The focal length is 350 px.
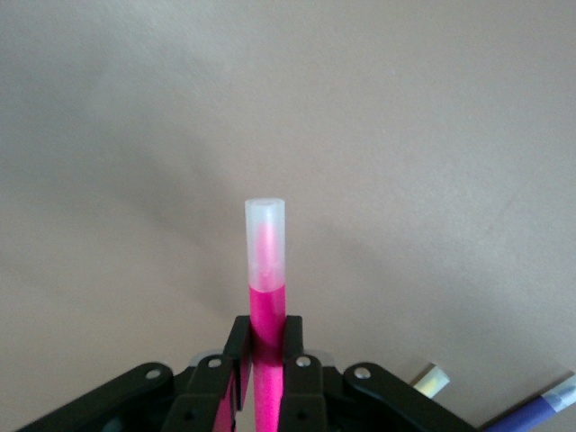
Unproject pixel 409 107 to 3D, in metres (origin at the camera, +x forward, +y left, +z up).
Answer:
(0.252, -0.087, 0.081)

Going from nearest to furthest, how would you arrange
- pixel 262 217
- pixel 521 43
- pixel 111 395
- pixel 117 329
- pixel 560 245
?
pixel 111 395 < pixel 262 217 < pixel 521 43 < pixel 560 245 < pixel 117 329

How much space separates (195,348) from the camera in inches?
11.91

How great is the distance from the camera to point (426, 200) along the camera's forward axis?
0.267 metres

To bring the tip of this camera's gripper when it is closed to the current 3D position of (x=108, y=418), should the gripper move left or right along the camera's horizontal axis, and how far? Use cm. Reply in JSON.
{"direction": "left", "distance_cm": 3.8}

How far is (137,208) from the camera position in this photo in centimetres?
27.6

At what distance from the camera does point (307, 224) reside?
0.901 ft

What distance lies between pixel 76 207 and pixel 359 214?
22.5 centimetres

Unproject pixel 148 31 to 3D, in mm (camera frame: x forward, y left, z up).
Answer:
(247, 101, 135)

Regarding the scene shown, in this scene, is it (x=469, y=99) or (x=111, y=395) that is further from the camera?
(x=469, y=99)

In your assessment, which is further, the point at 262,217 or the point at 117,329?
the point at 117,329

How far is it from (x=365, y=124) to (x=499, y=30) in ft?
0.357

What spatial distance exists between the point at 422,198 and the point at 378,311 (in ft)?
0.326

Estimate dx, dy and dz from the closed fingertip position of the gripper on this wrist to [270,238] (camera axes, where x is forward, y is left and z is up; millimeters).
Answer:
(-30, -3, 55)

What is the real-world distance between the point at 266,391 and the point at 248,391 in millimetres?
175

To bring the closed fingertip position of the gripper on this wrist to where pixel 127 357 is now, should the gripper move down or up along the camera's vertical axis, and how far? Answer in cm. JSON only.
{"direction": "down", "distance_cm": 6.0}

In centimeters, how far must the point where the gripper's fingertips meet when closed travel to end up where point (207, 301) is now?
14.1

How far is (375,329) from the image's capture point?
11.52 inches

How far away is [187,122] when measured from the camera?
0.260 meters

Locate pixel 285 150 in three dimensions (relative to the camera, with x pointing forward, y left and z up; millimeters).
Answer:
(262, 4, 52)

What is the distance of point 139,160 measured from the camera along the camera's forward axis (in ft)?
0.879

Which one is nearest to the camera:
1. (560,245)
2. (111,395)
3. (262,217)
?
(111,395)

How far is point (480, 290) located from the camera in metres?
0.281

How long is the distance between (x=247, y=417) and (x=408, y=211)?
0.233m

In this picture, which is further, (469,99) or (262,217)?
(469,99)

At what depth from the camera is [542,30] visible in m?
0.236

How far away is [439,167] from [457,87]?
0.057 m
